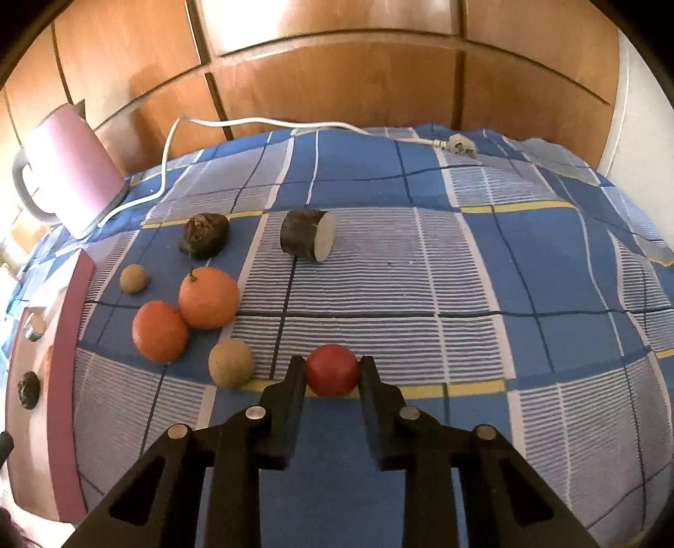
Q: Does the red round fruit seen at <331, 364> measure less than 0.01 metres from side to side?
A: Nope.
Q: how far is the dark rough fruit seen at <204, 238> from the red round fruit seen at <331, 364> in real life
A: Around 0.151 metres.
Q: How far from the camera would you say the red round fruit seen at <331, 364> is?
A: Around 0.106 metres.
